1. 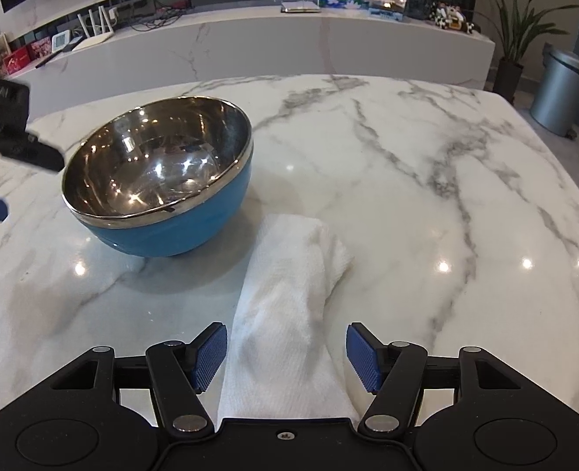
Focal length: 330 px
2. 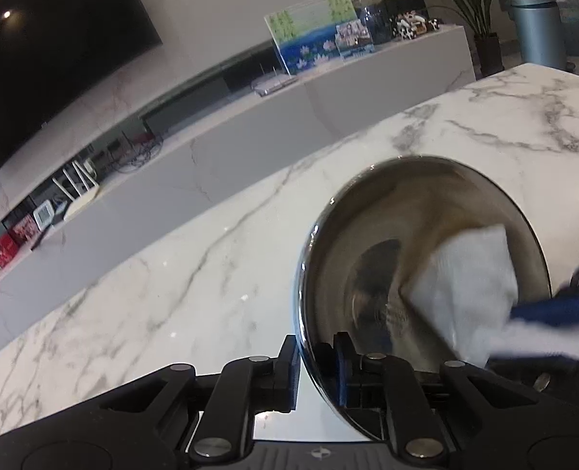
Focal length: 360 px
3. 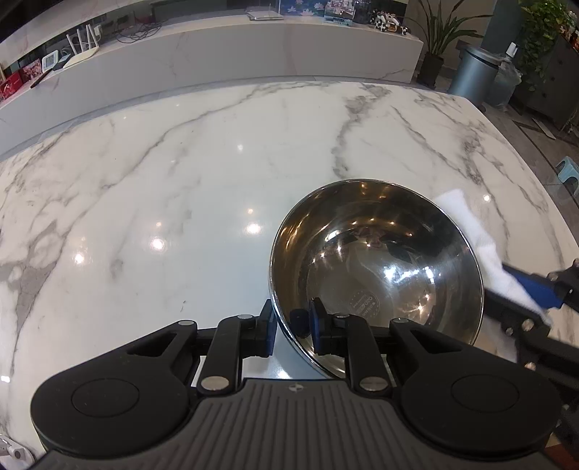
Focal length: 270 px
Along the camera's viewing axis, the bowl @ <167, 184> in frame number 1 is 215 mm out.
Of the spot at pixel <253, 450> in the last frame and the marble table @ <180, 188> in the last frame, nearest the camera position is the spot at pixel <253, 450> in the last frame.
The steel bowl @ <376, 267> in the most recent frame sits 176 mm from the camera.
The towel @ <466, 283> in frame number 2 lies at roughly 155 mm from the camera.
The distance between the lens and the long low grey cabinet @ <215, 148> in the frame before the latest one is 1335 mm.
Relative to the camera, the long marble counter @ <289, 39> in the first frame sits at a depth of 1150 mm.
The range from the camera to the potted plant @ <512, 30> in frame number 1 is 1039 mm.
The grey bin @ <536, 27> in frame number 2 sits 1167 mm from the camera.
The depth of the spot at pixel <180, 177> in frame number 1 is 216 mm.
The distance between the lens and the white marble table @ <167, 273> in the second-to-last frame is 396 mm.
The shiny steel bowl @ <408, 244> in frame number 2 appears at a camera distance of 158 mm.
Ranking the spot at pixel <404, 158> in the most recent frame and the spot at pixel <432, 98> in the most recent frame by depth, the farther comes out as the spot at pixel <432, 98> in the most recent frame.
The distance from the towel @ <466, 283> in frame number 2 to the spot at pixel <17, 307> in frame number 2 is 1923 mm.
